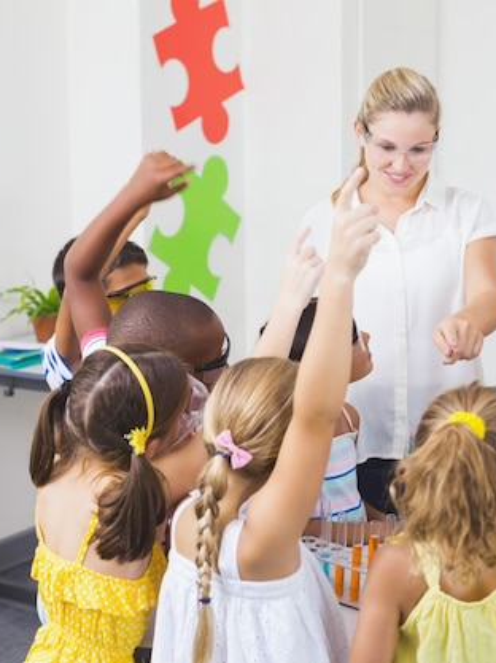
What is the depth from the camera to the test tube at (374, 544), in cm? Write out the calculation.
Edges: (370, 521), (368, 569)
Physical size across the line of sight ≈ 8.0 cm
Size in the image = √((370 - 368)² + (569 - 521)²) = 48 px
Focal length ≈ 1200 px
Depth = focal length × physical size / size in the image = 1200 × 8.0 / 48 = 200.0 cm
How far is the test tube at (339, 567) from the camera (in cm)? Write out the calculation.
Edges: (339, 522), (340, 599)
Physical size across the line of sight ≈ 12.8 cm
Size in the image = √((340 - 339)² + (599 - 522)²) = 77 px
Depth = focal length × physical size / size in the image = 1200 × 12.8 / 77 = 199.5 cm
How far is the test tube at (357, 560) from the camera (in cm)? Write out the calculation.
Edges: (362, 523), (353, 606)
Physical size across the line of sight ≈ 13.5 cm
Size in the image = √((362 - 353)² + (606 - 523)²) = 83 px
Depth = focal length × physical size / size in the image = 1200 × 13.5 / 83 = 195.2 cm
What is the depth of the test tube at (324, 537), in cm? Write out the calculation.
Edges: (323, 497), (327, 577)
Physical size across the line of sight ≈ 13.4 cm
Size in the image = √((327 - 323)² + (577 - 497)²) = 80 px
Depth = focal length × physical size / size in the image = 1200 × 13.4 / 80 = 201.0 cm
